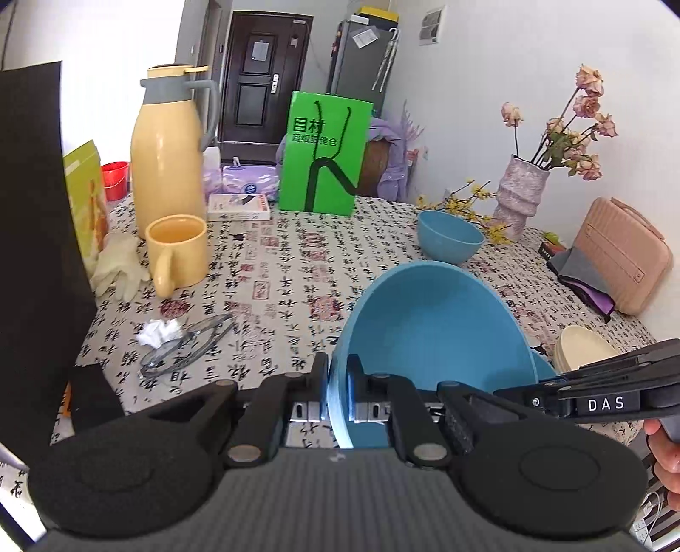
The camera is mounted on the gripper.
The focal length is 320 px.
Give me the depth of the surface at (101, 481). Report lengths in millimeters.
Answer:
That's 39mm.
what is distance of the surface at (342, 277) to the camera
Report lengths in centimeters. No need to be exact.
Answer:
About 51cm.
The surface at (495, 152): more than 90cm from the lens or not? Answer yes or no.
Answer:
yes
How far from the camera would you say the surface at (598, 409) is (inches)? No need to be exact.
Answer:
The surface at (598, 409) sits about 4in away.
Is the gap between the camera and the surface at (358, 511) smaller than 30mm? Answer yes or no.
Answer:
no
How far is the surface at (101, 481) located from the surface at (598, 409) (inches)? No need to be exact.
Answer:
They're about 7in apart.
